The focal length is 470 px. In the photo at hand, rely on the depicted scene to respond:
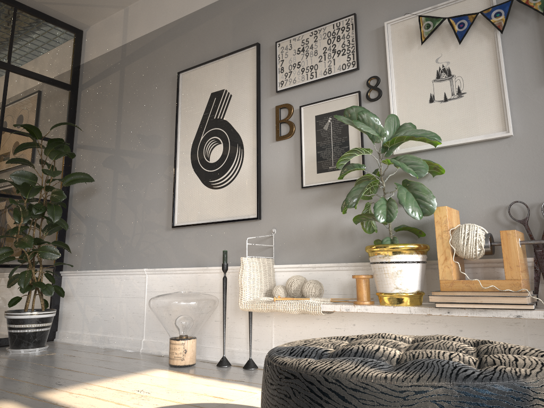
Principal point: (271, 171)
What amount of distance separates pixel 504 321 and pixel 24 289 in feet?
10.7

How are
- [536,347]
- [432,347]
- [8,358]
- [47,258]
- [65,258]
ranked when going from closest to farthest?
[432,347] < [536,347] < [8,358] < [47,258] < [65,258]

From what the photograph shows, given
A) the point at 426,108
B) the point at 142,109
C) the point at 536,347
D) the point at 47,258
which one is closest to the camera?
the point at 536,347

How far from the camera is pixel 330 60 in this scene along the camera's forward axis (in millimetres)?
2898

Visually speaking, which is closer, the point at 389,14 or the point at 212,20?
the point at 389,14

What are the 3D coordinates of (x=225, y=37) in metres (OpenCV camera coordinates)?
(-0.35, -1.01, 3.52)

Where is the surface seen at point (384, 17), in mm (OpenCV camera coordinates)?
(657, -905, 2750)

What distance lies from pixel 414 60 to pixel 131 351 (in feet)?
9.27

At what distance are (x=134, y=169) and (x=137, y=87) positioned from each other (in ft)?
2.39

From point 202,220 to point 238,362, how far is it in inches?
38.2

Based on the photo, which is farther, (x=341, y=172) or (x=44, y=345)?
(x=44, y=345)

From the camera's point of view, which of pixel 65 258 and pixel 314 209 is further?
pixel 65 258

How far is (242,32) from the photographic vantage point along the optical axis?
3.43 m

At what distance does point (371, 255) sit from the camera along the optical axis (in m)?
2.23

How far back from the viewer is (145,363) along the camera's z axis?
298cm

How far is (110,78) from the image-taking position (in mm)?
4354

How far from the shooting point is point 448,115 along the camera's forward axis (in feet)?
7.89

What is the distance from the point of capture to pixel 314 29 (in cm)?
301

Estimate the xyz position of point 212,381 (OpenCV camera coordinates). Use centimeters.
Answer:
(-31, 109, 244)

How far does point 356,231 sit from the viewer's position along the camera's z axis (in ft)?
8.60

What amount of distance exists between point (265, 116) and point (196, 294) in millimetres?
1231

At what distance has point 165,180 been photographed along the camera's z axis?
12.0 feet

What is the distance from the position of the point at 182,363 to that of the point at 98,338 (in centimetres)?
132
